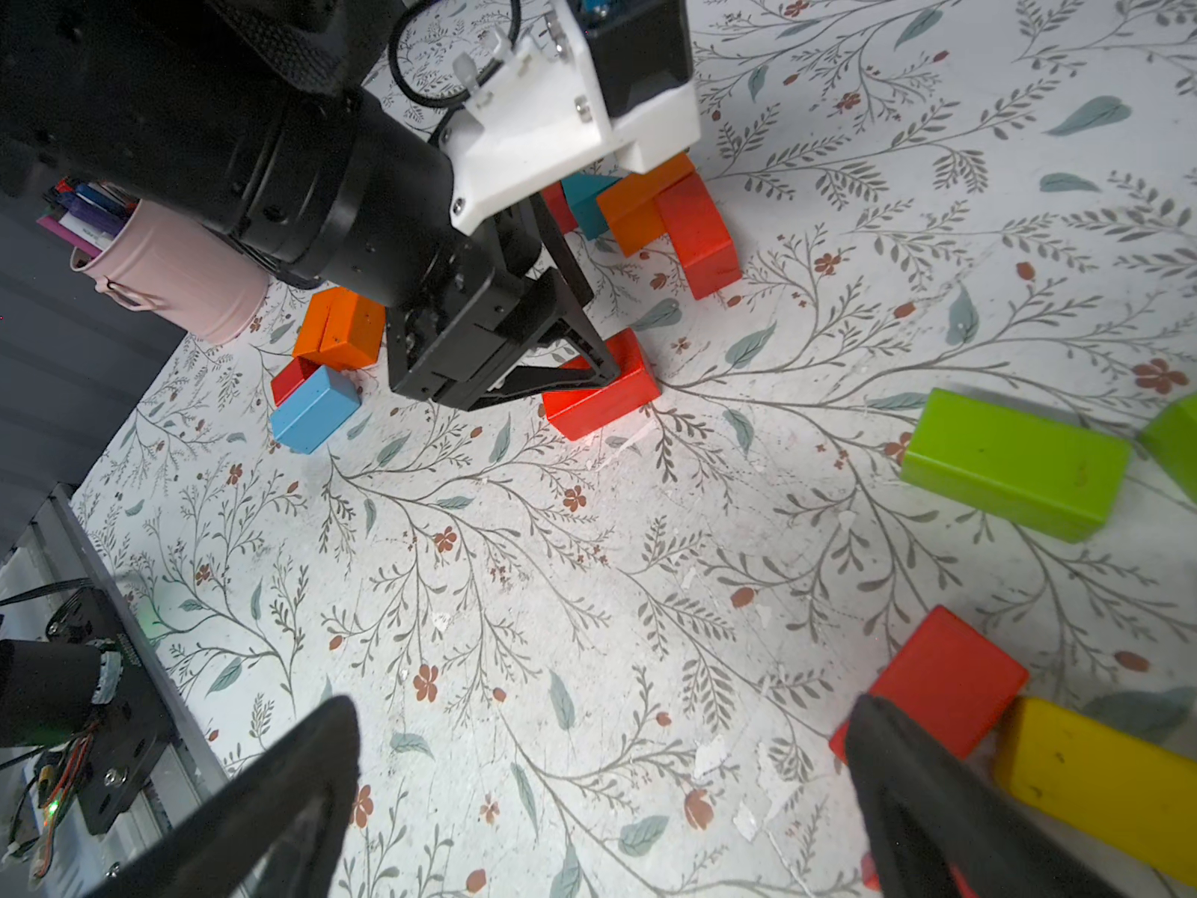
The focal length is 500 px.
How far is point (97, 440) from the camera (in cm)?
56.6
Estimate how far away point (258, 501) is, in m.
0.394
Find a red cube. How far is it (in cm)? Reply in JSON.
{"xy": [950, 681], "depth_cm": 16.3}
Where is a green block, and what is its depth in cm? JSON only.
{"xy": [1020, 465], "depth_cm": 17.8}
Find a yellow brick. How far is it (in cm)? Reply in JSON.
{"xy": [1169, 802], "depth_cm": 13.6}
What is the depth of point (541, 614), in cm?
26.3
